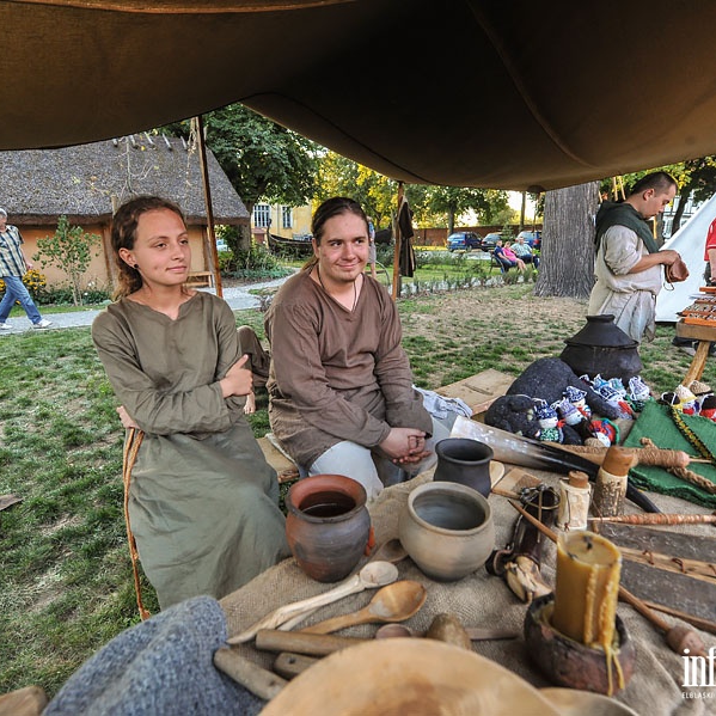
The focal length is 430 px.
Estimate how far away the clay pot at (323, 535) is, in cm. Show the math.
Edge pixels: (329, 475), (329, 583)
True span across the line of sight ≈ 27.4 cm
Span in the image = 583 − 475 = 108 px
Distance from the camera = focal length × true span / span in the image = 430 × 27.4 / 108 = 109.1 cm
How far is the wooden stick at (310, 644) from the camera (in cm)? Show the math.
Edge pixels: (258, 632), (364, 642)
True span across the line of sight ≈ 21.5 cm
Span in the image = √((364 − 258)² + (642 − 632)²) = 106 px
Distance from the camera = focal length × true span / span in the image = 430 × 21.5 / 106 = 87.2 cm
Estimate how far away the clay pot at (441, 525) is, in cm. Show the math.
Edge pixels: (447, 482), (447, 582)
True span across the line of sight ≈ 25.2 cm
Span in the image = 582 − 482 = 100 px
Distance from the camera = focal length × true span / span in the image = 430 × 25.2 / 100 = 108.4 cm
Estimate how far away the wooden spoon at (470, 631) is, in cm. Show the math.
Edge pixels: (382, 630), (520, 636)
True span across the line of sight ≈ 30.4 cm
Span in the image = √((520 − 382)² + (636 − 630)²) = 138 px
Distance from the camera = focal length × true span / span in the image = 430 × 30.4 / 138 = 94.7 cm
